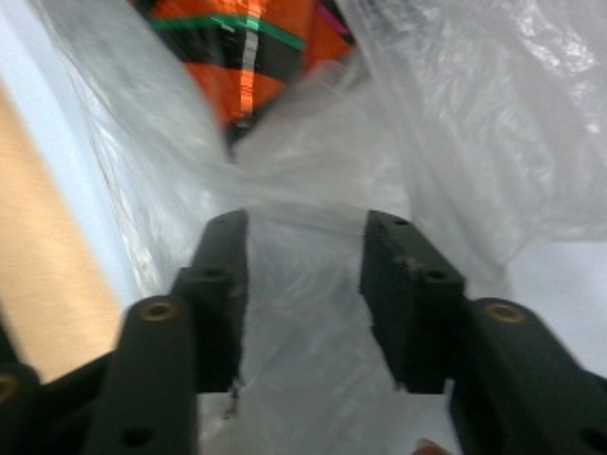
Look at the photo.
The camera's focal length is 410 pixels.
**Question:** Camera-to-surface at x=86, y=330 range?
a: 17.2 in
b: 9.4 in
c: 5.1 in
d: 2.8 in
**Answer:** c

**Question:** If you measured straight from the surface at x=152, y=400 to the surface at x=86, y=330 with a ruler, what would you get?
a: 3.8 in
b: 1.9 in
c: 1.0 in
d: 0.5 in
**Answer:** a

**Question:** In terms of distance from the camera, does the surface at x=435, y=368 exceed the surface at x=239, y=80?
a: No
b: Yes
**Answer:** a

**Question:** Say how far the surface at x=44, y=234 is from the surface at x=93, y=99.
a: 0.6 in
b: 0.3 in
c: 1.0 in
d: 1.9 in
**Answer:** d

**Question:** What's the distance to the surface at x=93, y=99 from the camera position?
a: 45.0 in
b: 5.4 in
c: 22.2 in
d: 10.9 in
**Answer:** b

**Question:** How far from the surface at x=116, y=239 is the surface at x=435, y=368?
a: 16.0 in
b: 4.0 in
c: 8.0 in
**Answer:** b

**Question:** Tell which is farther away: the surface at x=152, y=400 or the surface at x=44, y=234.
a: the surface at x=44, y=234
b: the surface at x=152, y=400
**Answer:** a

